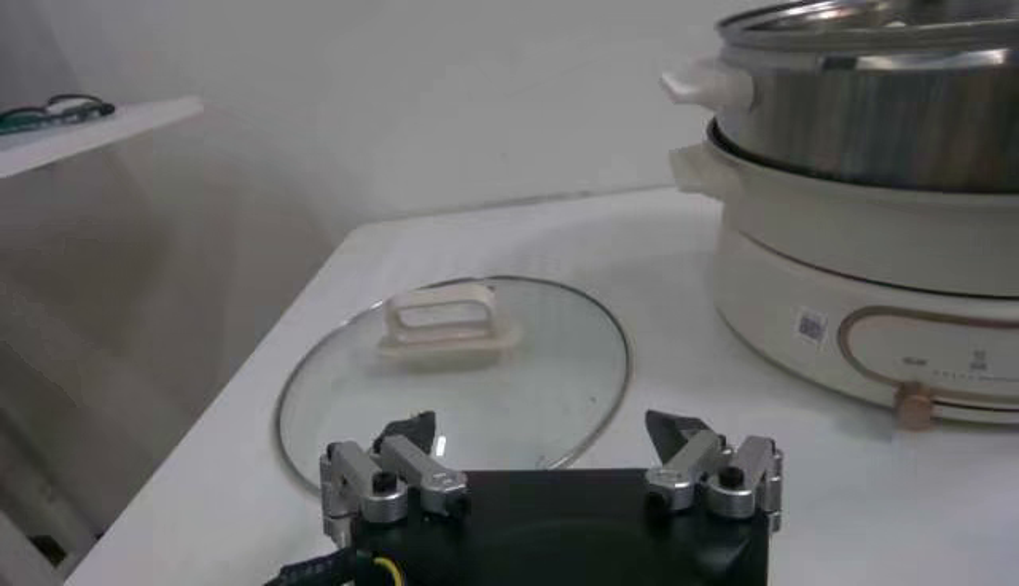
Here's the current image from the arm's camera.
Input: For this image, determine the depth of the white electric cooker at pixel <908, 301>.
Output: 278 millimeters
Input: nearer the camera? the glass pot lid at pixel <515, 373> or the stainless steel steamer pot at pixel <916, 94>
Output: the stainless steel steamer pot
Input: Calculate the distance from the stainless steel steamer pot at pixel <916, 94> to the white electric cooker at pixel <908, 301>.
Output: 108 millimeters
